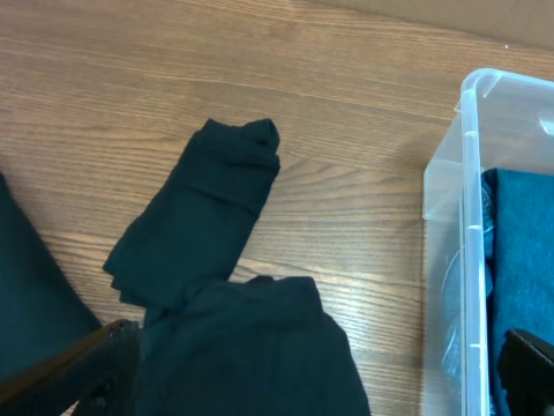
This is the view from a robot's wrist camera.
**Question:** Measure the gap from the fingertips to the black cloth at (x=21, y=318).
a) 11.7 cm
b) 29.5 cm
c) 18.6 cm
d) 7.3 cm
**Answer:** b

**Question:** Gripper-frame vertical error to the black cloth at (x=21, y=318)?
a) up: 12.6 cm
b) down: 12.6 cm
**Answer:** b

